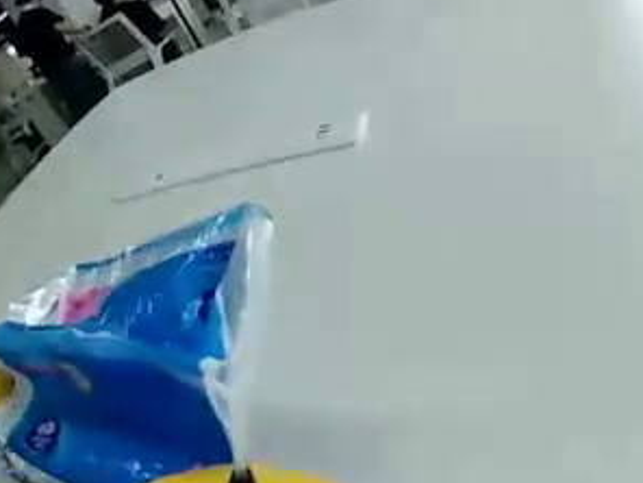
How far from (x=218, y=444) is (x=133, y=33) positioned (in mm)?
2876

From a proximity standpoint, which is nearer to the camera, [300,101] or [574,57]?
[574,57]

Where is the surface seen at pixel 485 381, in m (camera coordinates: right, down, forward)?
(0.078, 0.062, 0.195)

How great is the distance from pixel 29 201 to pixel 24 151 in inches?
165.25

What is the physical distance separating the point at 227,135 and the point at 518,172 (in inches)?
13.06

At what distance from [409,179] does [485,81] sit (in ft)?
0.51

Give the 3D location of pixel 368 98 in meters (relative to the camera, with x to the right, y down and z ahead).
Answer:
(0.051, -0.143, 0.445)

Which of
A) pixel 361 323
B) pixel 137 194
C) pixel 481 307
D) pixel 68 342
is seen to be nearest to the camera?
pixel 68 342

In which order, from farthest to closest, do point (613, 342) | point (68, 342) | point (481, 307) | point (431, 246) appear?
point (431, 246), point (481, 307), point (613, 342), point (68, 342)

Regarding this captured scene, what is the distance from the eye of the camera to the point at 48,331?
152 millimetres

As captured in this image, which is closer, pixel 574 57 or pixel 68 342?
pixel 68 342

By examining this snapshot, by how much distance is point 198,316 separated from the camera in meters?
0.14

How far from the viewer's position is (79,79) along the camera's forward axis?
2.98 meters

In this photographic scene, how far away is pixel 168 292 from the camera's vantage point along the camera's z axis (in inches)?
5.81

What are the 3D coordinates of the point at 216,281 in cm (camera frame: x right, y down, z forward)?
(-3.3, 1.3, 14.0)

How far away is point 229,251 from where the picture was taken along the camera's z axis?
144mm

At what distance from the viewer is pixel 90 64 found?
292.6 cm

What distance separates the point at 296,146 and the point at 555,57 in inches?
11.01

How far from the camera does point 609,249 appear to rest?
0.22m

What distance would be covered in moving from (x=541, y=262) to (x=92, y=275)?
8.98 inches

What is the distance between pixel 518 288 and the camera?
0.738 ft

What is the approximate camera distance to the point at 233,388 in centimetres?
12.1

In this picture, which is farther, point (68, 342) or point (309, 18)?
point (309, 18)
